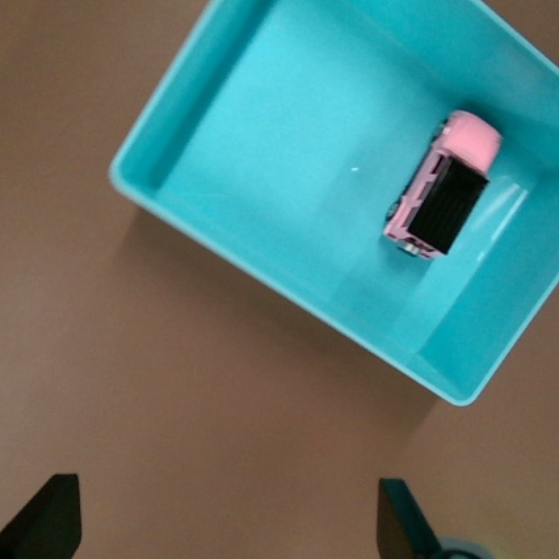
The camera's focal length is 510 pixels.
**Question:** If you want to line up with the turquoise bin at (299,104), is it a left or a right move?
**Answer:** right

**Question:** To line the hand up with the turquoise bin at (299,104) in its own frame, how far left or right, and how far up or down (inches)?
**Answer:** 1.6 in right and 7.7 in up

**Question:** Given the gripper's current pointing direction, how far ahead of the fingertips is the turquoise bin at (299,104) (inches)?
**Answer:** around 11.6 in

